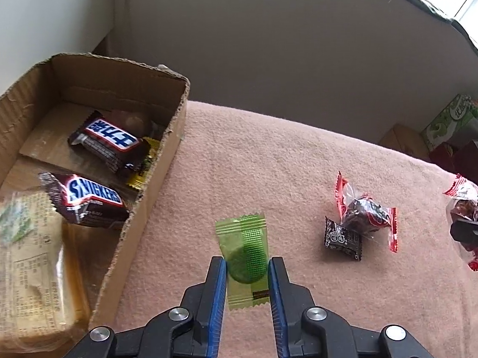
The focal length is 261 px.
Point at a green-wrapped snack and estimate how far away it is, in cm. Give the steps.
Location: (246, 261)
Edge pixels: (239, 216), (252, 306)
Size in the image = sqrt((252 - 239)**2 + (306 - 216)**2) = 91 px
True size ~ 4.5 cm
Distance = focal length * true size / size in the image = 261 * 4.5 / 91 = 12.9 cm
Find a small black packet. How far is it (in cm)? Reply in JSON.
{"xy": [341, 240], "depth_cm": 21.7}
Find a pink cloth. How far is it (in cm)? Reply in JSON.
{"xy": [294, 170], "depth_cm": 25.3}
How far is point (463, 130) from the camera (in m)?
0.644
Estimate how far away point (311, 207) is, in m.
0.237
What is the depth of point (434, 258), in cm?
25.1
